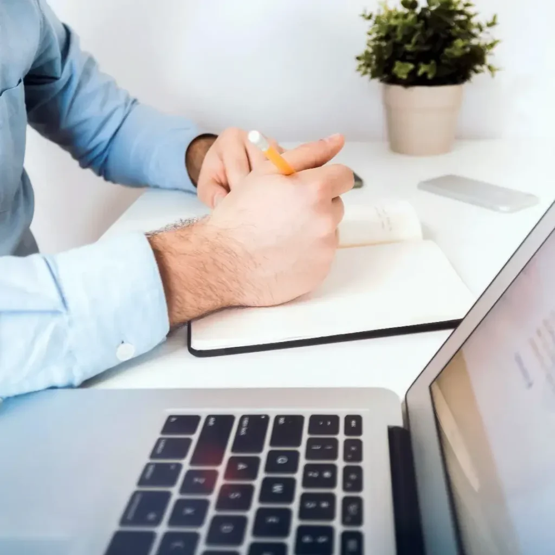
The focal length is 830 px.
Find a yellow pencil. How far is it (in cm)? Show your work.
Position in the image: (270, 153)
Edge pixels: (250, 131), (291, 174)
Size in the image = sqrt((291 - 250)^2 + (174 - 131)^2) = 59 px
Real size ≈ 4.4 cm
Depth = focal length * real size / size in the image = 830 * 4.4 / 59 = 61.9 cm
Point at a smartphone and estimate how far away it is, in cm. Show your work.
Position in the image: (479, 193)
Edge pixels: (420, 182), (536, 204)
Size in the image = sqrt((536 - 420)^2 + (204 - 182)^2) = 118 px
Real size ≈ 11.7 cm
Depth = focal length * real size / size in the image = 830 * 11.7 / 118 = 82.3 cm
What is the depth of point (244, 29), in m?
1.07
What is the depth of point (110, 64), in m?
1.12
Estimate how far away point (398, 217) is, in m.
0.73
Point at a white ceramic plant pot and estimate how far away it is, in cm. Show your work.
Position in the image: (421, 118)
Edge pixels: (387, 126), (459, 109)
Size in the image = sqrt((459 - 387)^2 + (126 - 109)^2) = 74 px
Real size ≈ 8.7 cm
Depth = focal length * real size / size in the image = 830 * 8.7 / 74 = 97.6 cm
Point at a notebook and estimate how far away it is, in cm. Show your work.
Position in the image: (352, 292)
Edge pixels: (190, 350), (445, 257)
Size in the image = sqrt((445 - 190)^2 + (350 - 257)^2) = 271 px
Real size ≈ 20.1 cm
Depth = focal length * real size / size in the image = 830 * 20.1 / 271 = 61.6 cm
